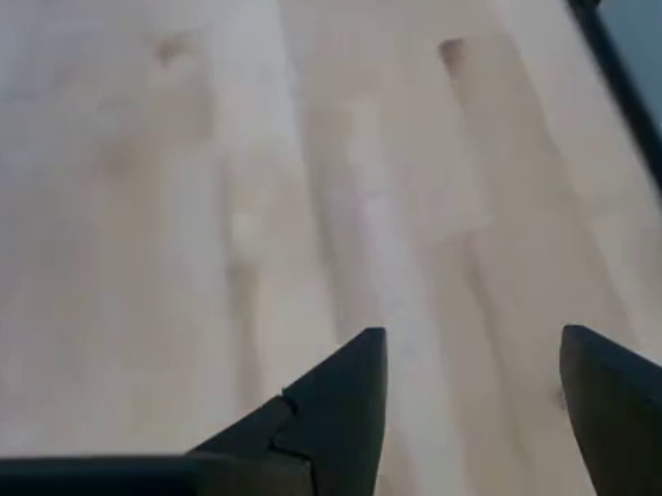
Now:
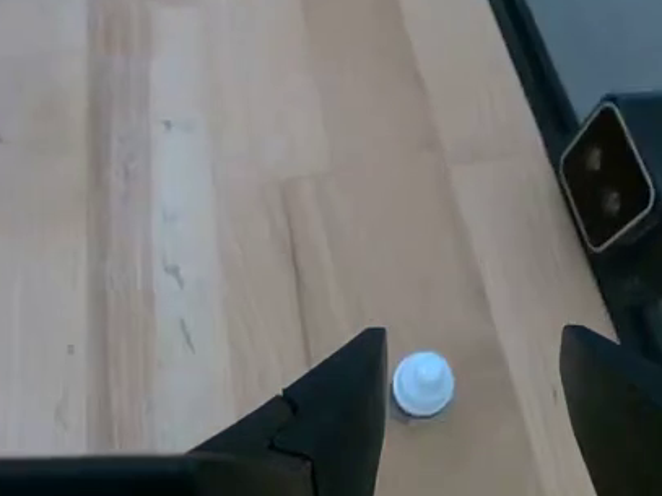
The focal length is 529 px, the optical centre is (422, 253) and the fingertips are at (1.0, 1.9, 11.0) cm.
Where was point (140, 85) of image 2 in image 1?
[342, 163]
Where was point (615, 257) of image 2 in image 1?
out of view
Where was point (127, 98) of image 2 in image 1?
[334, 173]
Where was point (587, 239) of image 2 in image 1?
out of view
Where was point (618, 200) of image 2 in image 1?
out of view
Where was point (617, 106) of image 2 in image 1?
out of view
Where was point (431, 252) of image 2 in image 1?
[581, 285]
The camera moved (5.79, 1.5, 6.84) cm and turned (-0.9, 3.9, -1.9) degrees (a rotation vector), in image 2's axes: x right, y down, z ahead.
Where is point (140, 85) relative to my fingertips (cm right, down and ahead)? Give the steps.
In image 1: (342, 163)
Lens distortion: small
With the camera's turn undone = (342, 163) rotated by (0.9, -3.9, 1.9) degrees = (308, 150)
Shift in x = 308 - 140 = 168 px
Pixels from centre = 308 - 422 = -114 px
Depth = (focal length * move right - pixels from centre * move ahead) / shift = (529 * 5.79 - (-114) * 6.84) / 168 = (3062.91 - (-779.76)) / 168 = 3842.67 / 168 = 22.9 cm
Right of the camera ~ -12.4 cm
Down from the camera ~ -7.4 cm
Offset = (right, down, depth) - fingertips = (-12.4, -7.4, 22.9) - (1.0, 1.9, 11.0) = (-13.4, -9.3, 11.9) cm
Would closing now pinch that exact spot? no
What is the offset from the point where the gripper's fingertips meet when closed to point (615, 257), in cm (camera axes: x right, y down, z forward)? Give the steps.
In image 1: out of view, so can't triangulate
Depth by eye ~ 19.5 cm
Right of the camera = (x - centre x) * depth / focal length = (615 - 422) * 19.5 / 529 = 7.1 cm
Down from the camera = (y - centre y) * depth / focal length = (257 - 253) * 19.5 / 529 = 0.1 cm
Offset = (right, down, depth) - fingertips = (7.1, 0.1, 19.5) - (1.0, 1.9, 11.0) = (6.1, -1.8, 8.5) cm
Would closing now pinch that exact spot? no
